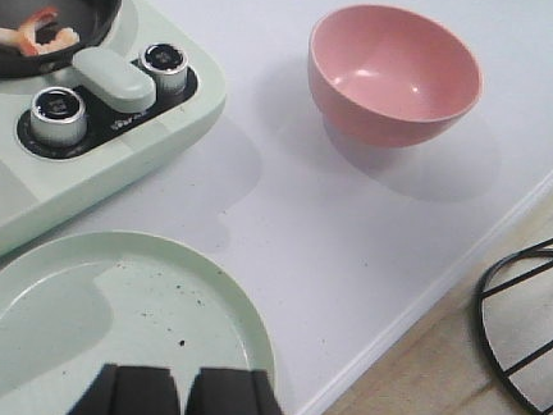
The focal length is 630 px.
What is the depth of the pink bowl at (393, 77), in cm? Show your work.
Physical size: about 13.6 cm
Edges: (309, 76), (480, 76)
Size in pixels = 480 - 309 = 171 px
Depth = focal length * physical size / size in pixels = 630 * 13.6 / 171 = 50.1 cm
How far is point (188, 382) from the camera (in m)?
0.379
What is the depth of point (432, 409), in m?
1.268
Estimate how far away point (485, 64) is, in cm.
59.3
